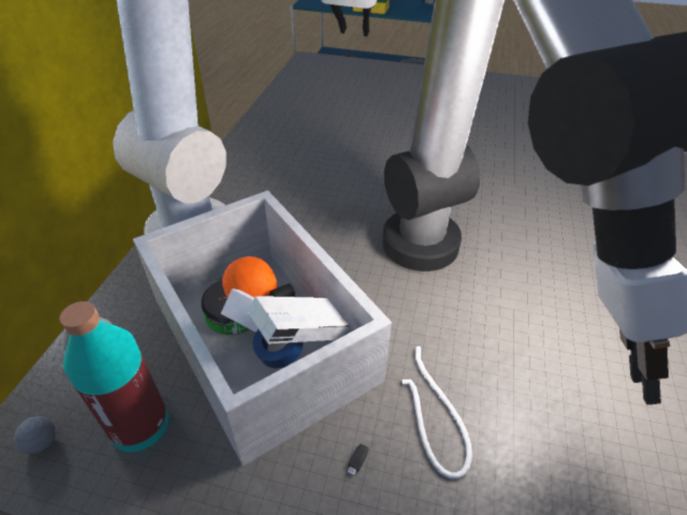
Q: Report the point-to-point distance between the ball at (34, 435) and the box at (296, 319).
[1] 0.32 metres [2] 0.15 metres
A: 1
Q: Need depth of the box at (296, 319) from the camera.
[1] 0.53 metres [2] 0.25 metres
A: 1
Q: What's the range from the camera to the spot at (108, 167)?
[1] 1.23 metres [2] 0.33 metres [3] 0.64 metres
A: 1
